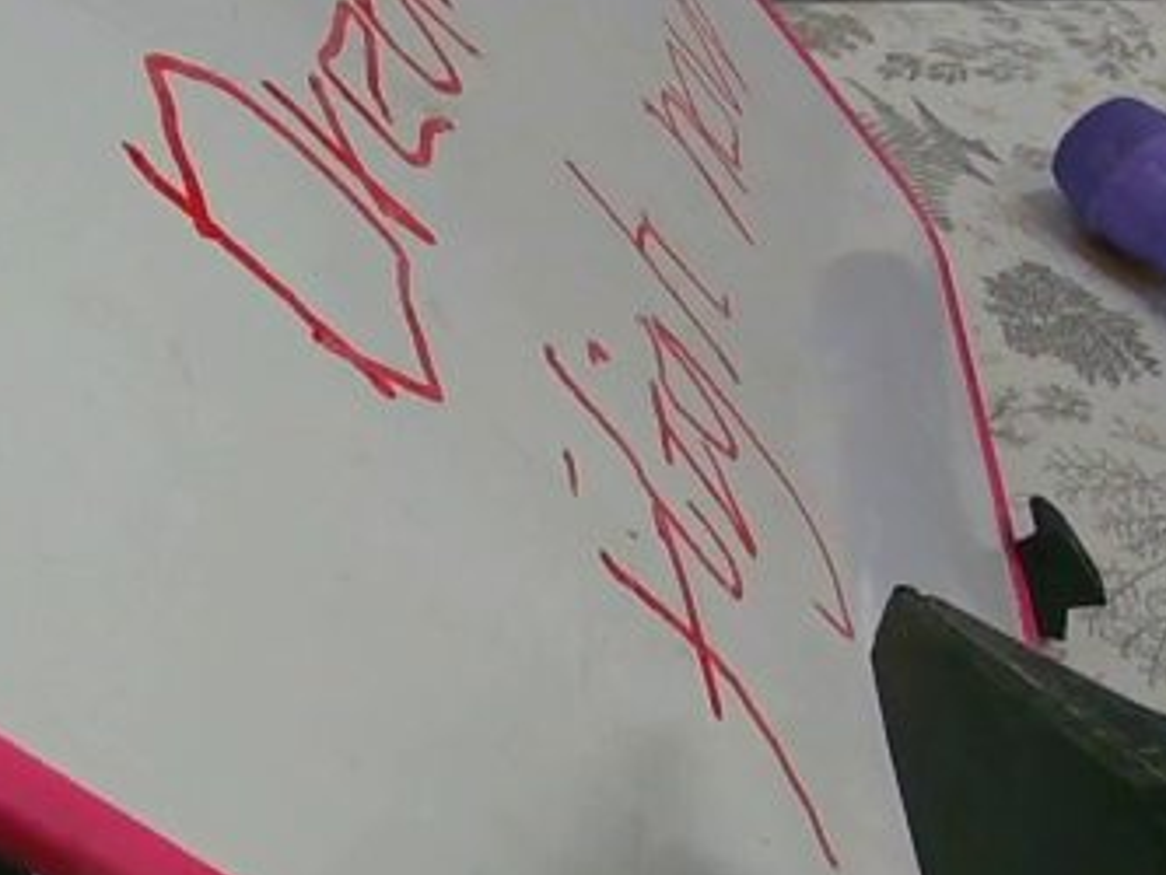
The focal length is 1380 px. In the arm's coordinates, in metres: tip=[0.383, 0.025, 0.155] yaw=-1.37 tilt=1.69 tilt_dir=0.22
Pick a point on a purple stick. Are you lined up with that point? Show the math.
Purple stick: pixel (1143, 176)
Spot straight below the gripper: (478, 619)
Error right in the image ≈ 0.241 m
Error up in the image ≈ 0.309 m
Image right, in the arm's axes = (cos(yaw), sin(yaw)) = (cos(-1.37), sin(-1.37)) = (0.199, -0.980)
Image up, in the arm's axes = (-sin(yaw), cos(yaw)) = (0.980, 0.199)
Move = error right · image right + error up · image up = 0.241 · (0.199, -0.980) + 0.309 · (0.980, 0.199) = (0.351, -0.175) m
Goal = tip + move = (0.383, 0.025) + (0.351, -0.175) = (0.734, -0.150) m
Distance to move = √(0.351² + (-0.175)²) = 0.392 m
Lined up (within 0.02 m)? 0.392 ≥ 0.02, so no
